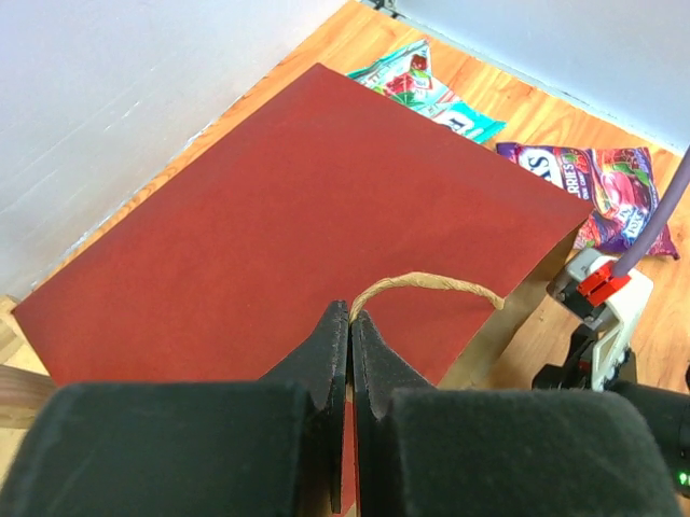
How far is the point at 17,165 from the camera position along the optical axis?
34.2 centimetres

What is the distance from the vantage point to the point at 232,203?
0.835ft

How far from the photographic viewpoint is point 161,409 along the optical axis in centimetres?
3.3

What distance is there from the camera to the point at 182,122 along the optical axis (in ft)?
1.513

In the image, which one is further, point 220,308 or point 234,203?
point 234,203

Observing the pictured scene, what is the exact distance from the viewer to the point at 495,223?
0.228 meters

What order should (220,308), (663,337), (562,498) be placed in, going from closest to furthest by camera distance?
(562,498)
(220,308)
(663,337)

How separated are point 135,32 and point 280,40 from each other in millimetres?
200

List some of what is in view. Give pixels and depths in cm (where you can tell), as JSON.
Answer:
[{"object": "cord handle", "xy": [431, 284]}, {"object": "red wall", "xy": [292, 206], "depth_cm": 25.0}]

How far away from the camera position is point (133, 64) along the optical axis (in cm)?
37.5

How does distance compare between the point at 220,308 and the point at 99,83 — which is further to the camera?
the point at 99,83

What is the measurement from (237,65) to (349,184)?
0.319m

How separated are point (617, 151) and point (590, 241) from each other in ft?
0.403

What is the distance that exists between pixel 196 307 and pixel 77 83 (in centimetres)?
25.7

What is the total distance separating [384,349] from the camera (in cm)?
10.3

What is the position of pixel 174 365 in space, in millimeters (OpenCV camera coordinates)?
(-89, 52, 210)

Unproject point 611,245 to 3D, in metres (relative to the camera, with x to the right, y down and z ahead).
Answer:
(0.256, -0.017, 0.410)

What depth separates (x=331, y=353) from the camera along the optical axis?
9.8 centimetres
